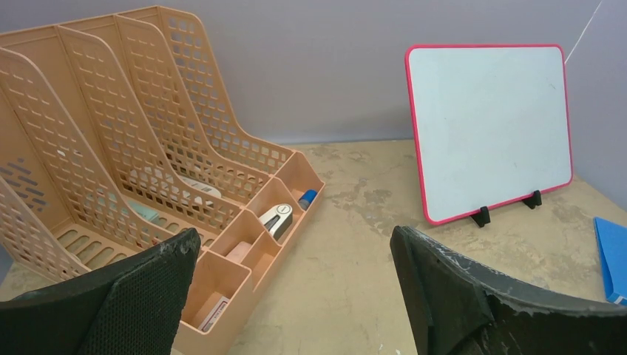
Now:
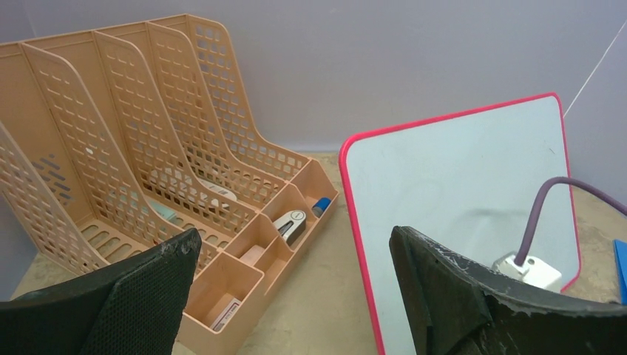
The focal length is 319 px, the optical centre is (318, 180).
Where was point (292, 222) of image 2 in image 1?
[278, 216]
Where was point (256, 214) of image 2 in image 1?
[241, 210]
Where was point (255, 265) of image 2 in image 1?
[242, 262]
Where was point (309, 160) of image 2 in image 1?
[293, 152]
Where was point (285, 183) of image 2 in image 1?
[270, 177]
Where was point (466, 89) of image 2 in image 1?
hidden
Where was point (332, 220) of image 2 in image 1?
[319, 212]
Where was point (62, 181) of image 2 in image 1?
[34, 186]
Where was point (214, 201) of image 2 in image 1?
[197, 199]
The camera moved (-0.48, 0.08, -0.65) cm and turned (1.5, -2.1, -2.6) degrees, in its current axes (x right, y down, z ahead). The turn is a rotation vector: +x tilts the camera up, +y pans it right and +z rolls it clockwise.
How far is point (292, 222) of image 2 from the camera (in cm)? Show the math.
Match in image 1: (278, 216)
Lens distortion: small
Without the rotation = (278, 216) rotated by (-1.5, 2.1, 2.6) degrees = (288, 223)
Shift in x = 288 − 292 = -4 px, too small to triangulate
Depth ≈ 48.5 cm
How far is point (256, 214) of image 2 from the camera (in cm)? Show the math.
Match in image 1: (241, 210)
Lens distortion: small
Without the rotation = (241, 210) rotated by (-1.5, 2.1, 2.6) degrees = (252, 215)
Shift in x = 252 − 256 = -4 px, too small to triangulate
Depth ≈ 43.5 cm
